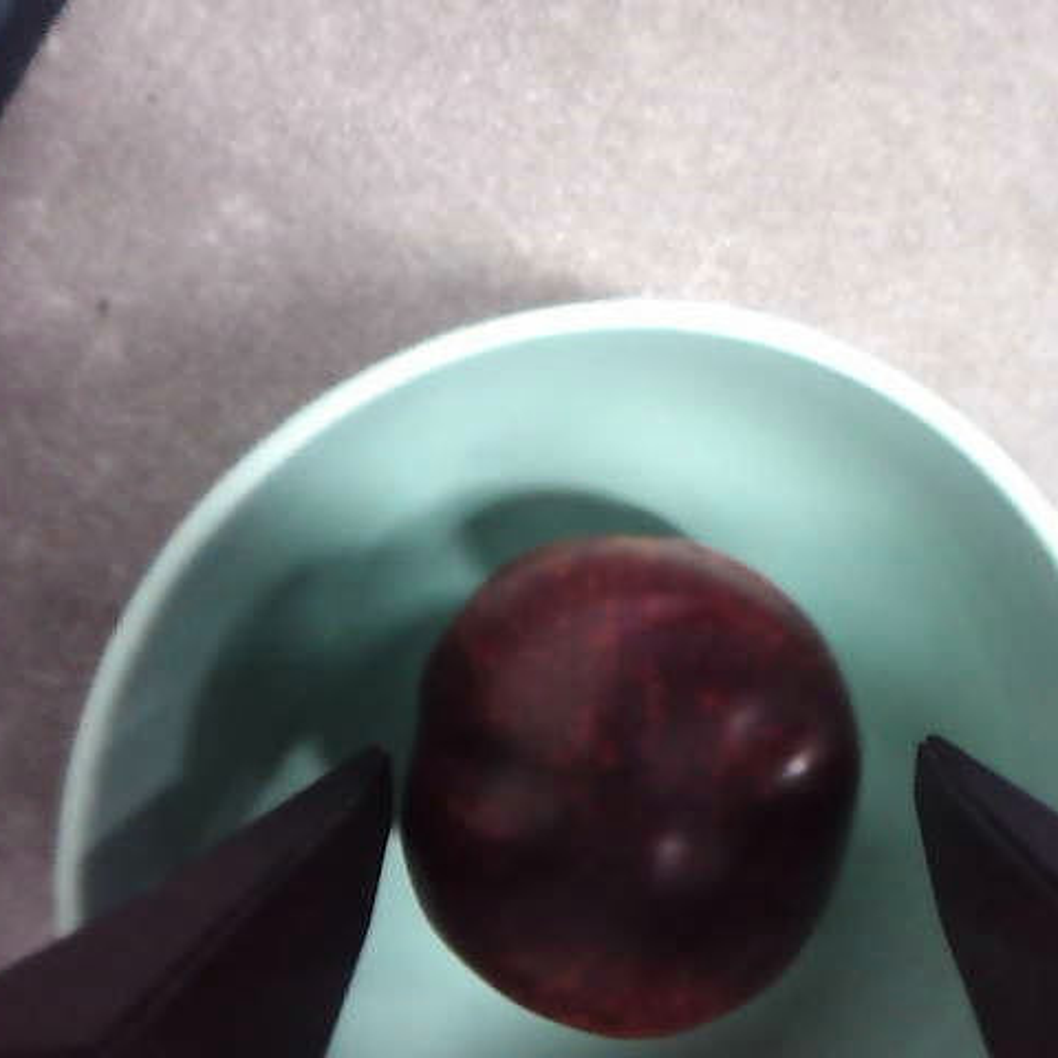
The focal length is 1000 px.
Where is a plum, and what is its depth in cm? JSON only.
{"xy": [631, 818], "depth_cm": 10.4}
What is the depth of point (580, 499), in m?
0.154
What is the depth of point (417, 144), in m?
0.169
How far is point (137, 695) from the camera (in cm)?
10.6
